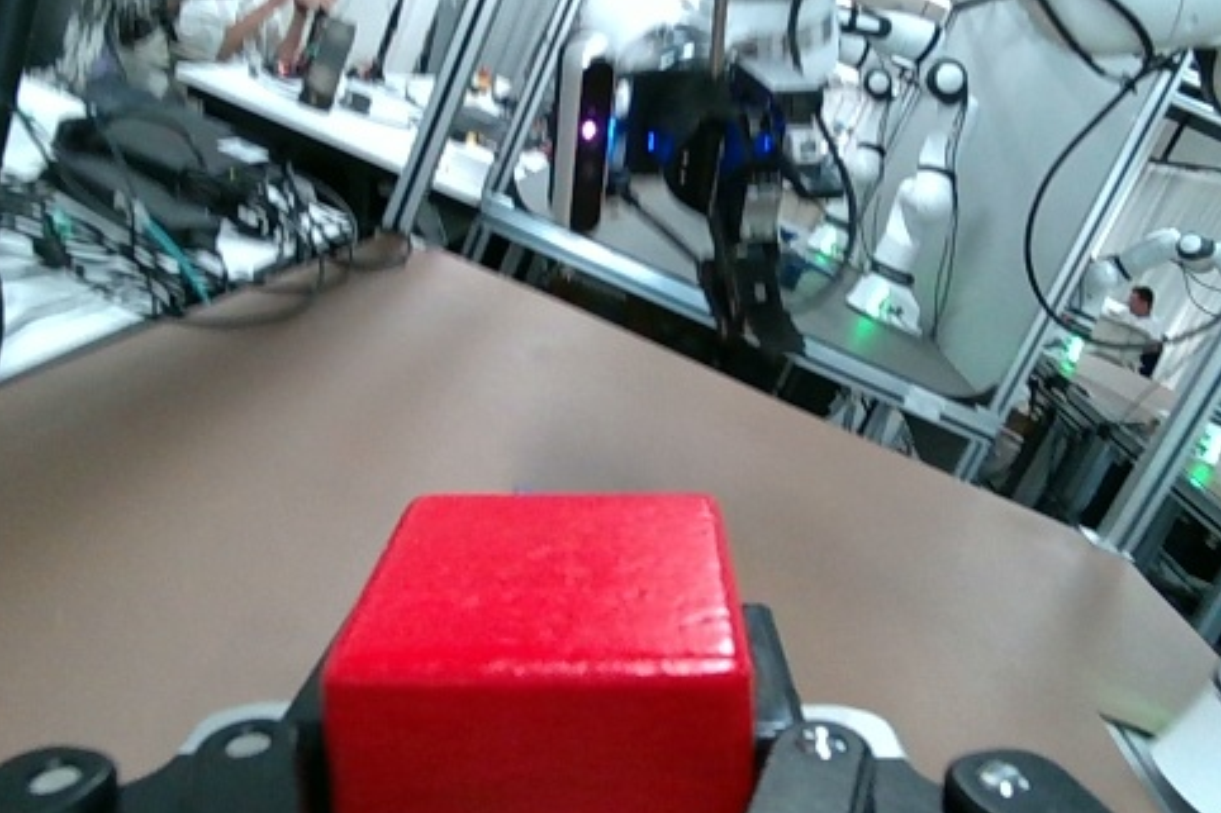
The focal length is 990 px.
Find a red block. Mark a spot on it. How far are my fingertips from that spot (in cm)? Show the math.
Where the fingertips would meet: at (559, 655), depth ≈ 16.4 cm
Red block: at (538, 677), depth ≈ 10.5 cm
Ahead = object depth - fingertip depth = 10.5 - 16.4 = -5.9 cm
Right of the fingertips ≈ 0.1 cm
Down from the fingertips ≈ -2.0 cm
Straight-line distance = sqrt(ahead^2 + right^2 + down^2) = sqrt((-5.9)^2 + 0.1^2 + (-2.0)^2) = 6.2 cm
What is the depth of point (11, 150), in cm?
113.3
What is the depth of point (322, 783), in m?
0.118
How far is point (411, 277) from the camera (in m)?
1.341
